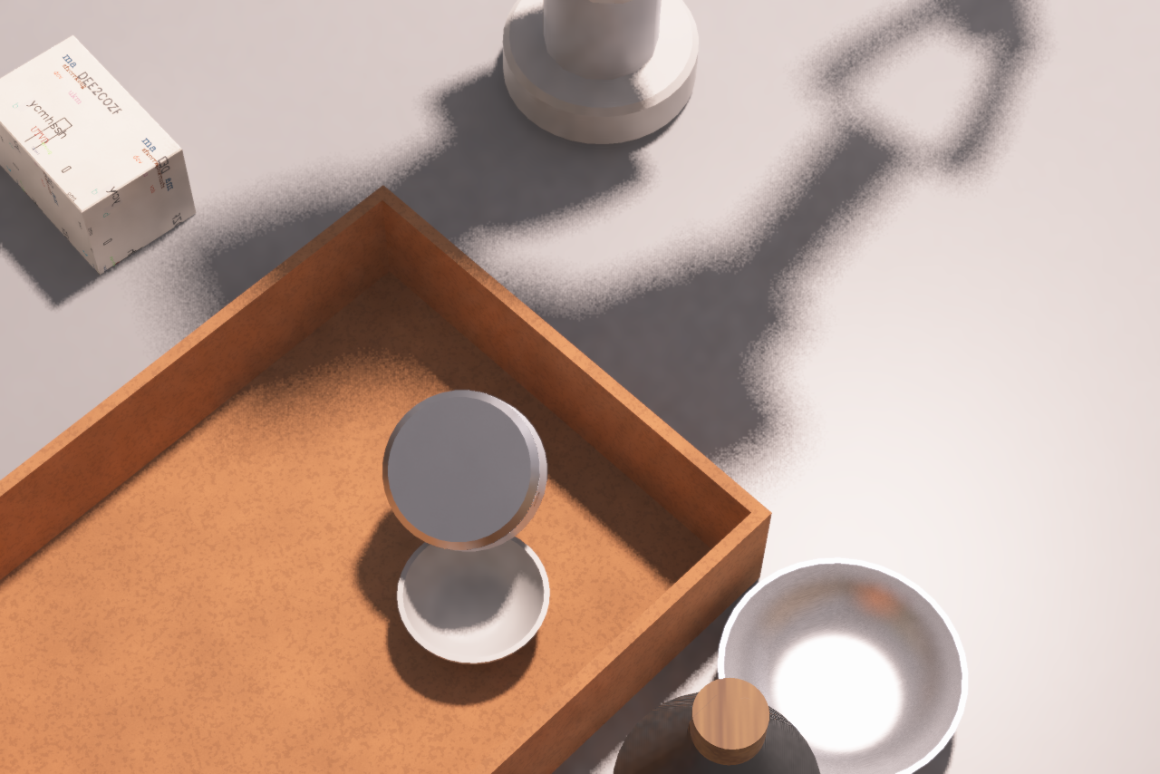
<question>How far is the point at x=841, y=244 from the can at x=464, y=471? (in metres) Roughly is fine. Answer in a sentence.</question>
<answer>A string stretched from the point at x=841, y=244 to the can at x=464, y=471 would measure 0.3m.</answer>
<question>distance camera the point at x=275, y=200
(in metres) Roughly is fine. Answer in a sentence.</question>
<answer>The camera sees the point at x=275, y=200 at a depth of 1.4m.</answer>
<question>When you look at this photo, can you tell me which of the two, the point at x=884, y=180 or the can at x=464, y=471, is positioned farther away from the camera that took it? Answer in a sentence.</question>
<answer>Between the point at x=884, y=180 and the can at x=464, y=471, the greater distance from the camera belongs to the point at x=884, y=180.</answer>
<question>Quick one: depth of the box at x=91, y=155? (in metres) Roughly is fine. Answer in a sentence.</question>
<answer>Along the camera's viewing axis, the box at x=91, y=155 is 1.3m out.</answer>
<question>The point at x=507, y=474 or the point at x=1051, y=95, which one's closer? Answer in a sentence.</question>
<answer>Between the point at x=507, y=474 and the point at x=1051, y=95, the nearer to the camera turns out to be the point at x=507, y=474.</answer>
